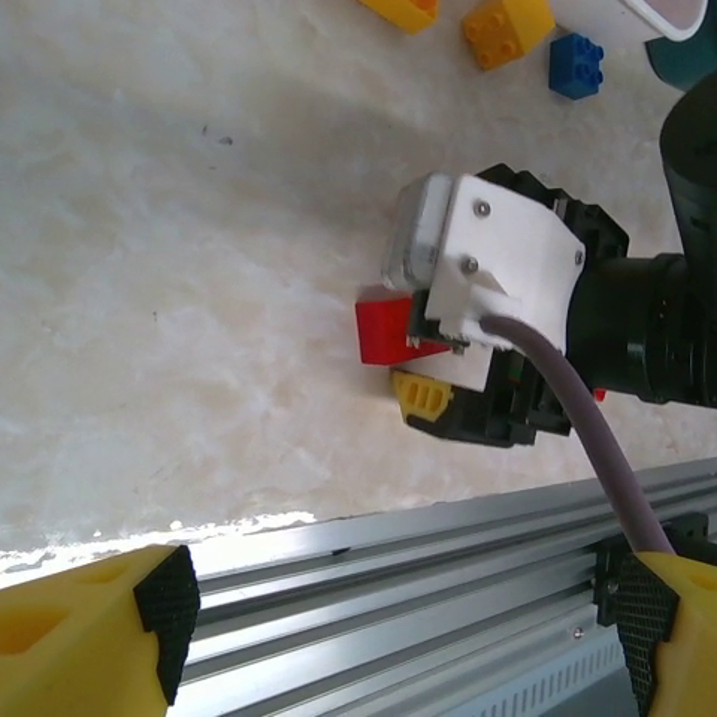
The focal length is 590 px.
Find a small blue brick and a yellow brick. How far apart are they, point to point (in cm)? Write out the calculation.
Small blue brick: at (577, 78), depth ~ 38.7 cm
Yellow brick: at (504, 29), depth ~ 32.7 cm
Offset in the image plane ~ 5.9 cm
Depth offset = 38.7 - 32.7 = 6.0 cm
Straight-line distance = sqrt(offset in the image plane**2 + depth offset**2) = sqrt(5.9**2 + 6.0**2) = 8.4 cm
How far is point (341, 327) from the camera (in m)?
0.298
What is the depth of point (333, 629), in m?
0.307
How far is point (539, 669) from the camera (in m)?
0.427
